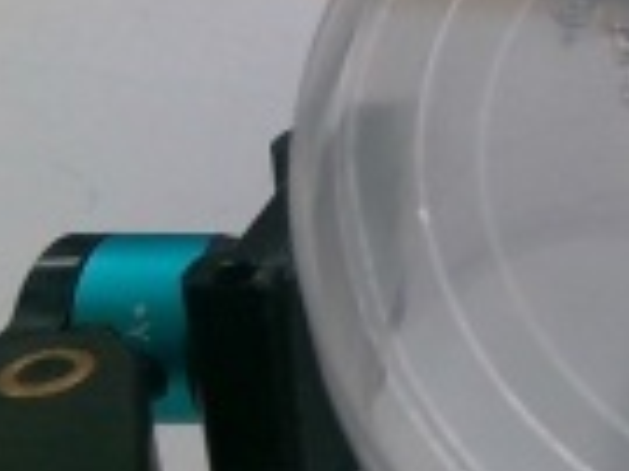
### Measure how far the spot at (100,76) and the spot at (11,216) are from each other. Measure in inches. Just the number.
4.3

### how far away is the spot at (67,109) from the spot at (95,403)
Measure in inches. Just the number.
15.9

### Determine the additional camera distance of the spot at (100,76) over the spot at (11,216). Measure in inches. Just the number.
3.4

